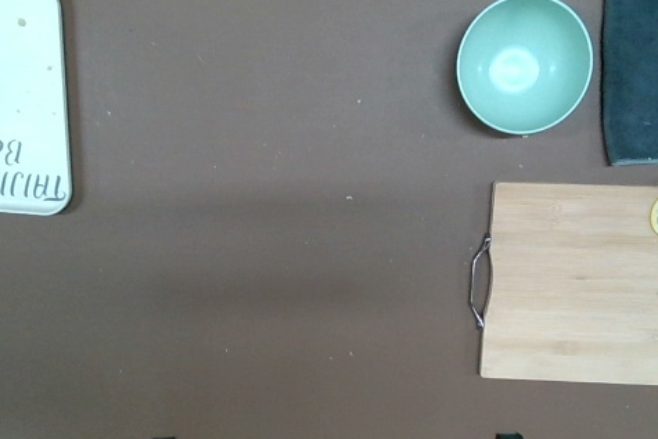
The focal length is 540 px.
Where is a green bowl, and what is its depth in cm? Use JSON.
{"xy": [527, 49], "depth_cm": 56.4}
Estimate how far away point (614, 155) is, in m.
0.589
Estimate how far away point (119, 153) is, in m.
0.621
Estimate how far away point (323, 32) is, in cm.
58.1
